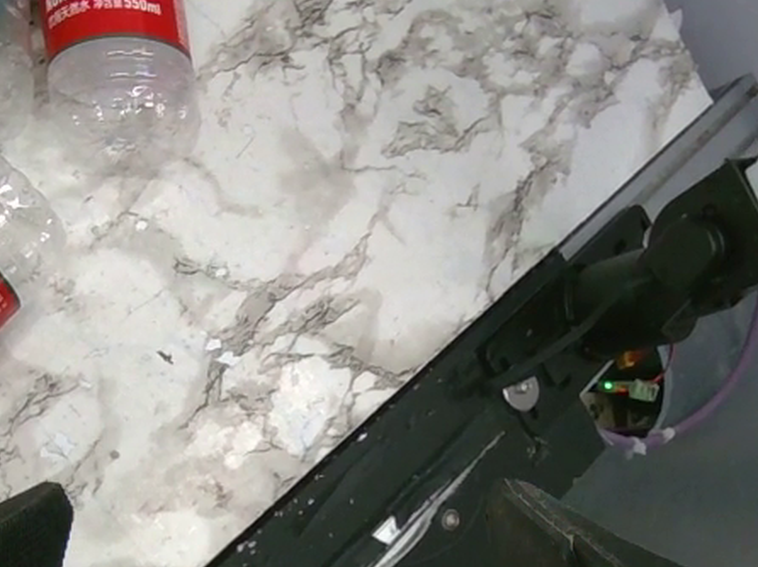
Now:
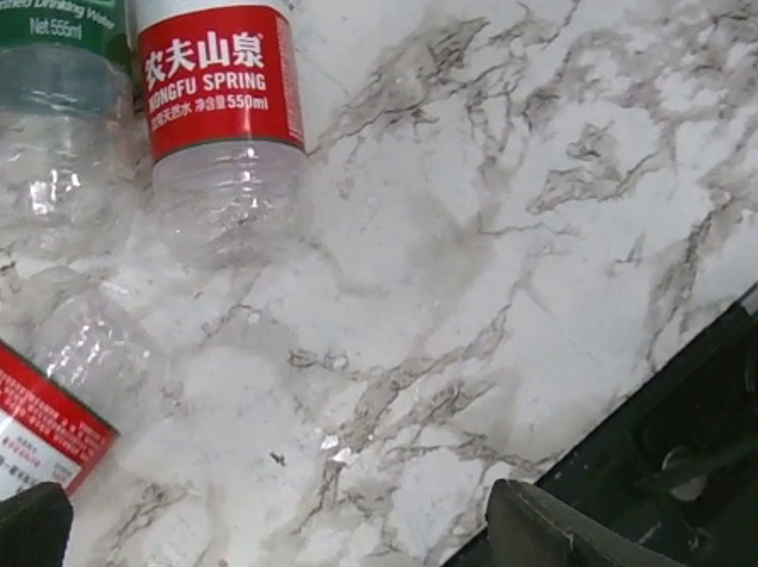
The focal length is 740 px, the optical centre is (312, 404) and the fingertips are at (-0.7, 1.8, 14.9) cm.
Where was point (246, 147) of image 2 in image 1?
[141, 44]
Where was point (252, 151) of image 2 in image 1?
[146, 49]
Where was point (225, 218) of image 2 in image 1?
[121, 108]
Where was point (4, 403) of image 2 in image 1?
out of view
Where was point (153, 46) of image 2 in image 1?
out of view
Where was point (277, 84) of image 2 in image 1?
out of view
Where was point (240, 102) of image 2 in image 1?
[135, 4]
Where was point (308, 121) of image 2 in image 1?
[192, 45]
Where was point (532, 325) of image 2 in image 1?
[390, 252]
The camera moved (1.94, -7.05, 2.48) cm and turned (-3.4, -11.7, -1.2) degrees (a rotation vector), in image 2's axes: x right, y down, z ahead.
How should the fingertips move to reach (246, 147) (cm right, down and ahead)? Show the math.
In image 1: (141, 44)
Lens distortion: small
Corrected for the turn = (141, 44) rotated by (3.4, 11.7, 1.2) degrees = (300, -4)
Shift in y = -4 - 147 = -151 px
Pixels from centre = -4 - 404 = -408 px
Depth = (focal length * move down - pixels from centre * move ahead) / shift = (740 * (-7.05) - (-408) * 2.48) / (-151) = (-5217 - (-1011.84)) / (-151) = -4205.16 / (-151) = 27.8 cm
Right of the camera = (x - centre x) * depth / focal length = (246 - 312) * 27.8 / 740 = -2.5 cm
Down from the camera = (y - centre y) * depth / focal length = (147 - 404) * 27.8 / 740 = -9.7 cm
Offset = (right, down, depth) - fingertips = (-2.5, -9.7, 27.8) - (-0.7, 1.8, 14.9) = (-1.8, -11.5, 12.9) cm
If I closed now, would that point be between the fingertips? no
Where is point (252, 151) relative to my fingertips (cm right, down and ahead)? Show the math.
In image 1: (146, 49)
Lens distortion: small
Corrected for the turn = (146, 49) rotated by (3.4, 11.7, 1.2) degrees = (305, 1)
Shift in y = 1 - 151 = -150 px
Pixels from centre = 1 - 404 = -403 px
Depth = (focal length * move down - pixels from centre * move ahead) / shift = (740 * (-7.05) - (-403) * 2.48) / (-150) = (-5217 - (-999.44)) / (-150) = -4217.56 / (-150) = 28.1 cm
Right of the camera = (x - centre x) * depth / focal length = (252 - 312) * 28.1 / 740 = -2.3 cm
Down from the camera = (y - centre y) * depth / focal length = (151 - 404) * 28.1 / 740 = -9.6 cm
Offset = (right, down, depth) - fingertips = (-2.3, -9.6, 28.1) - (-0.7, 1.8, 14.9) = (-1.6, -11.4, 13.2) cm
If I closed now, would that point be between the fingertips? no
